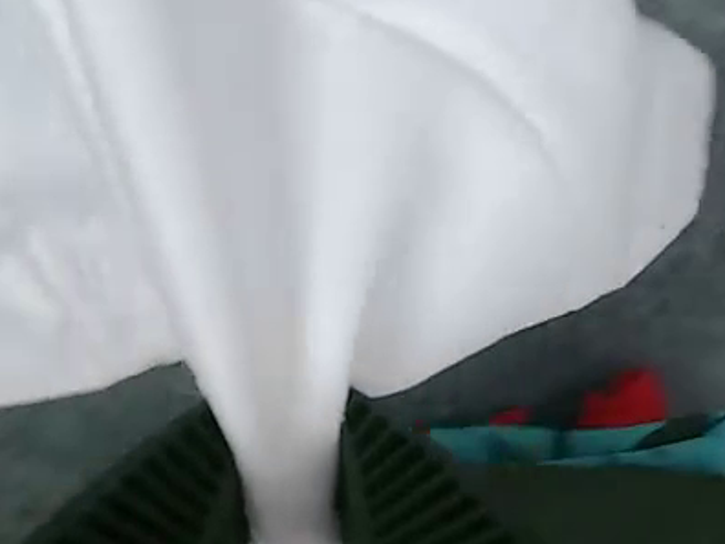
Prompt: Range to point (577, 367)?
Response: Point (577, 367) lies at roughly 278 mm from the camera.

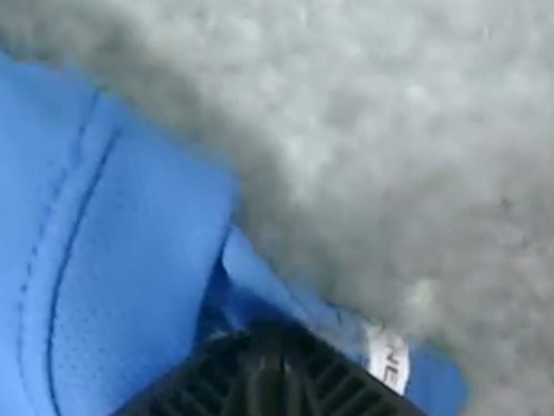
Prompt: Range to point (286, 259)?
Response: Point (286, 259) lies at roughly 123 mm from the camera.

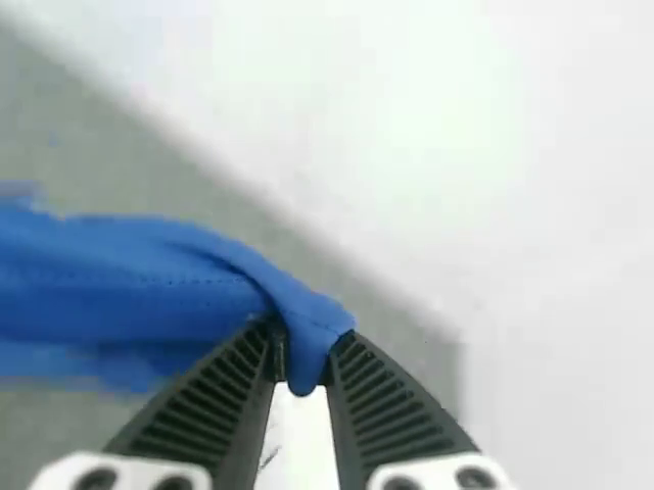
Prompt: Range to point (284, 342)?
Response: Point (284, 342) lies at roughly 121 mm from the camera.

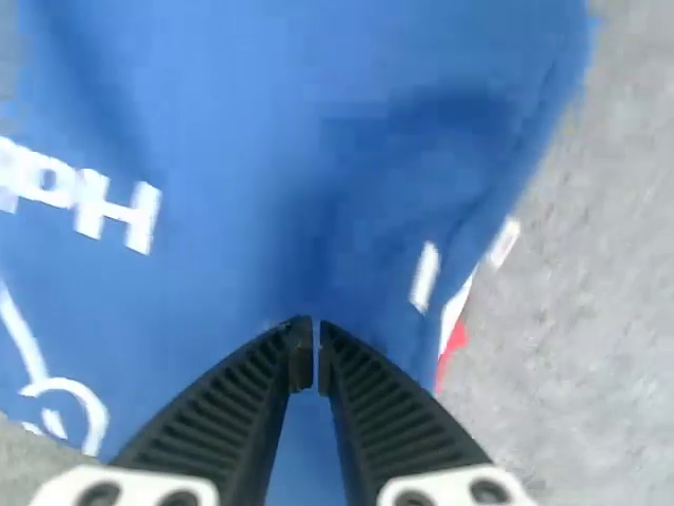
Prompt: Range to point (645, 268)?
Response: Point (645, 268) lies at roughly 247 mm from the camera.

